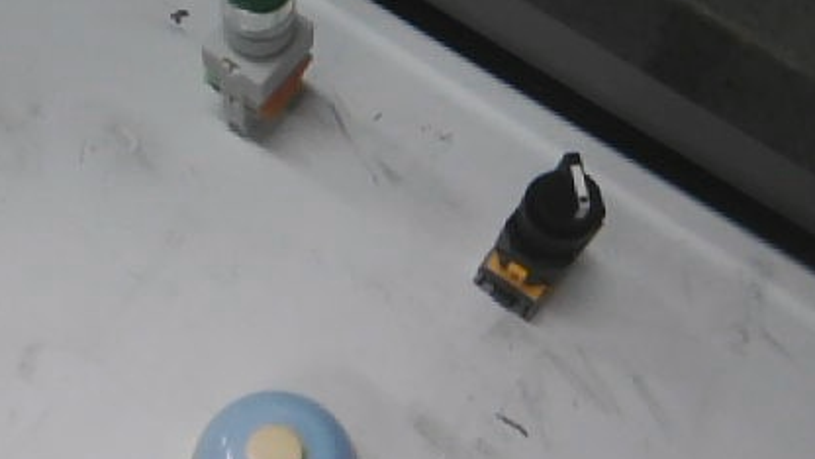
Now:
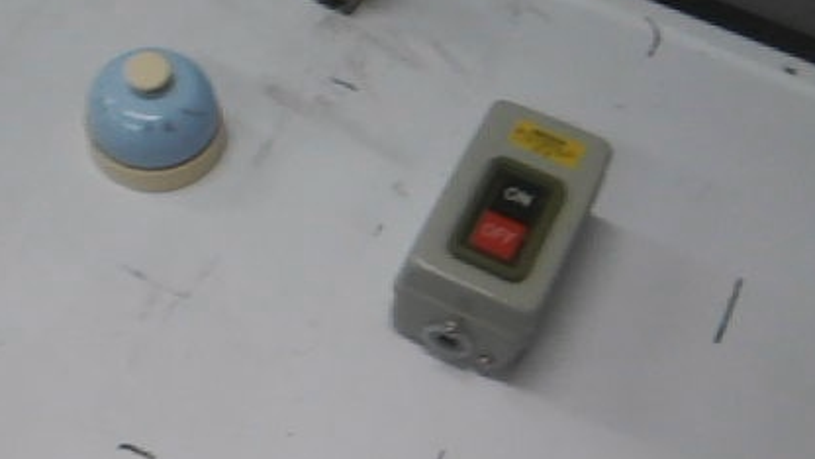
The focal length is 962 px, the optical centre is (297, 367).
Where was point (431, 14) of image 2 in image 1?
[634, 328]
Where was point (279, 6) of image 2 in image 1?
[443, 297]
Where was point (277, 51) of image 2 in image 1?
[435, 366]
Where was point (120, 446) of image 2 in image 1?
out of view
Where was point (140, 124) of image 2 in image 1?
out of view
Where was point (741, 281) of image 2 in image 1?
out of view
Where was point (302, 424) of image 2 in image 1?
out of view
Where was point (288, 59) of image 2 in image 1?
[448, 379]
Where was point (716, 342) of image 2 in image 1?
out of view
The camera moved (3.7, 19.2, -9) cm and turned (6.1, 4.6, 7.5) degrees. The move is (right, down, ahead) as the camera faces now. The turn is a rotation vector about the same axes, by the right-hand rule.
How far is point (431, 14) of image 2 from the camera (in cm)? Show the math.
Match in image 1: (634, 328)
Lens distortion: small
Corrected for the turn = (634, 328) rotated by (-6.1, -4.6, -7.5) degrees = (548, 392)
Shift in y = 392 - 14 = 378 px
Pixels from centre = 392 - 367 = 25 px
Depth = (focal length * move down - pixels from centre * move ahead) / shift = (962 * 19.2 - 25 * (-9)) / 378 = (18470.4 - (-225)) / 378 = 18695.4 / 378 = 49.5 cm
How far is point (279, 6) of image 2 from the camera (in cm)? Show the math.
Match in image 1: (443, 297)
Lens distortion: small
Corrected for the turn = (443, 297) rotated by (-6.1, -4.6, -7.5) degrees = (361, 386)
Shift in y = 386 - 6 = 380 px
Pixels from centre = 386 - 367 = 19 px
Depth = (focal length * move down - pixels from centre * move ahead) / shift = (962 * 19.2 - 19 * (-9)) / 380 = (18470.4 - (-171)) / 380 = 18641.4 / 380 = 49.1 cm
